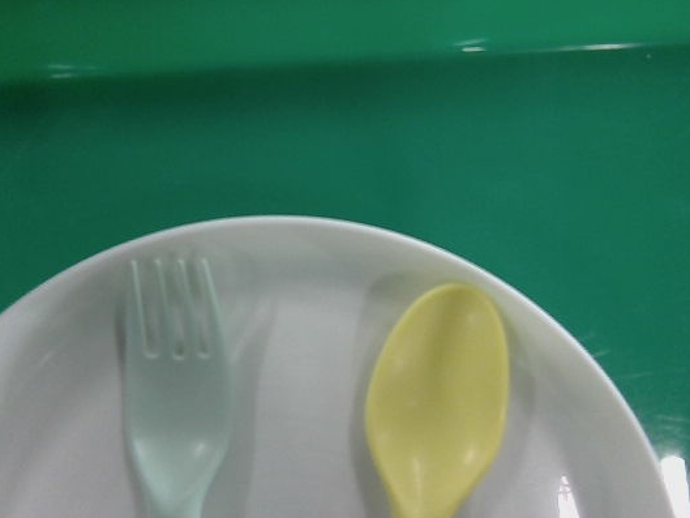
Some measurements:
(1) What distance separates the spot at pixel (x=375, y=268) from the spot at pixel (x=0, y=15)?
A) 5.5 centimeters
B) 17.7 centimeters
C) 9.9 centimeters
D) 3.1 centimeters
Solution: C) 9.9 centimeters
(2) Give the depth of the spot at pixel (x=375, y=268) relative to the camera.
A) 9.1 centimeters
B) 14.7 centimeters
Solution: B) 14.7 centimeters
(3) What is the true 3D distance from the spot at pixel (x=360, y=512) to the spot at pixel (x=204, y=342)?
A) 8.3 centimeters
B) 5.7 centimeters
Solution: B) 5.7 centimeters
